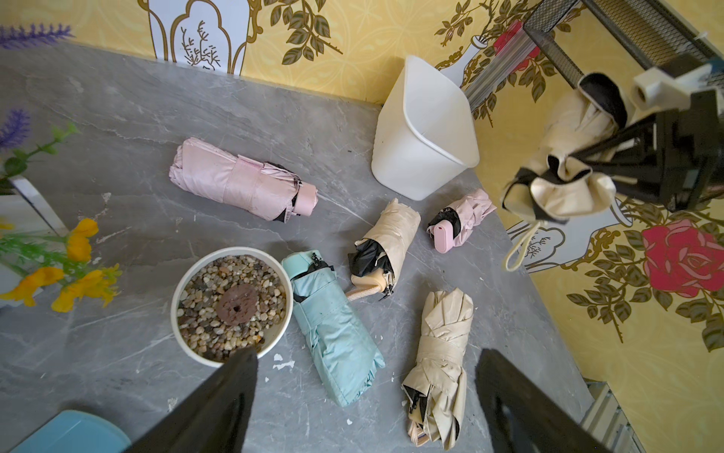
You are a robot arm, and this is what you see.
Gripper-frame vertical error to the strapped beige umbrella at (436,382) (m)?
down 0.22 meters
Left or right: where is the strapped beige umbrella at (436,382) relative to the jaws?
right
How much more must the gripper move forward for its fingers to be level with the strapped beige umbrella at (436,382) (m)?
0.13 meters
